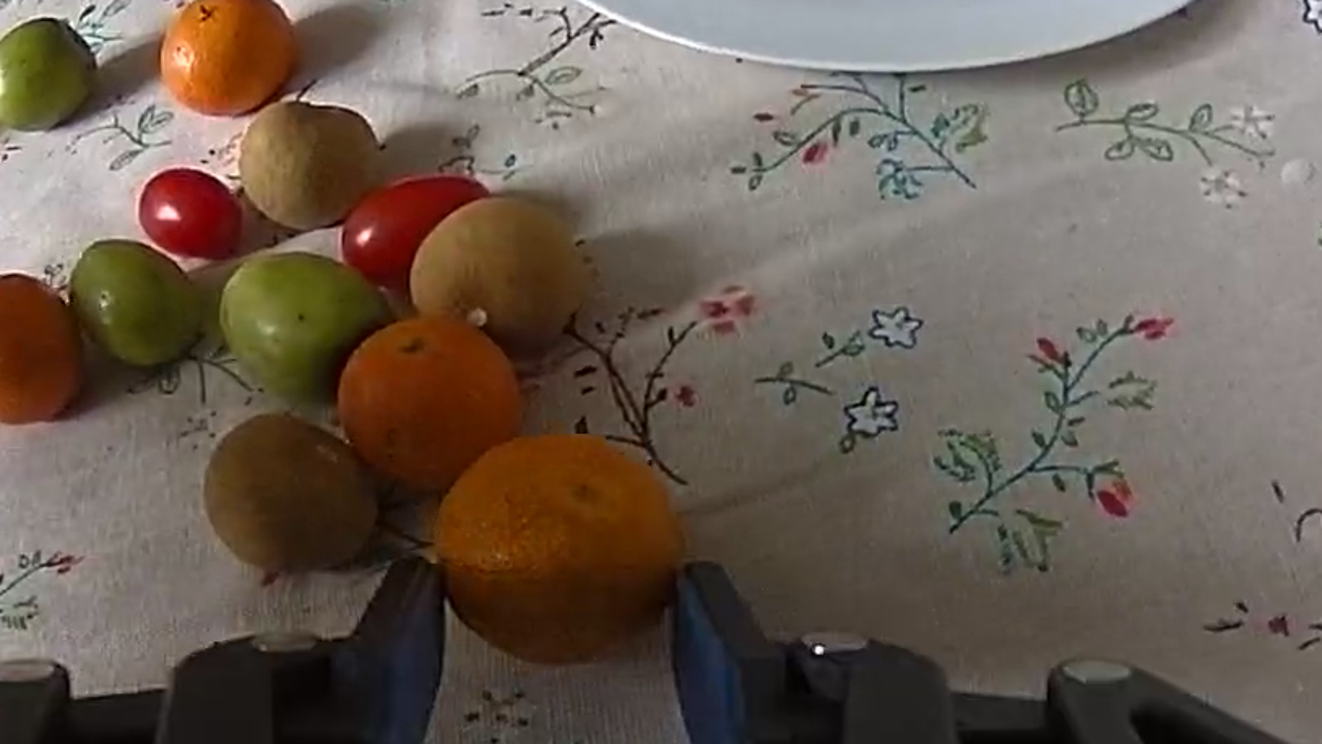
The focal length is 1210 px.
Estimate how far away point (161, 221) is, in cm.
25.9
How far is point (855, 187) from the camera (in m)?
0.228
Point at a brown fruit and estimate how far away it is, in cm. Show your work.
Position in the image: (499, 263)
Endpoints: (427, 235), (580, 304)
Apparent span = √((580 − 427)² + (304 − 235)²) = 168 px
Actual span ≈ 3.0 cm
Depth = focal length × actual span ÷ apparent span = 1210 × 3.0 ÷ 168 = 21.6 cm
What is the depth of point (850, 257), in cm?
21.6
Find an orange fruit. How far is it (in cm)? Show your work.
Position in the image: (562, 543)
Endpoints: (535, 435), (587, 658)
Apparent span = √((587 − 535)² + (658 − 435)²) = 229 px
Actual span ≈ 2.8 cm
Depth = focal length × actual span ÷ apparent span = 1210 × 2.8 ÷ 229 = 14.8 cm
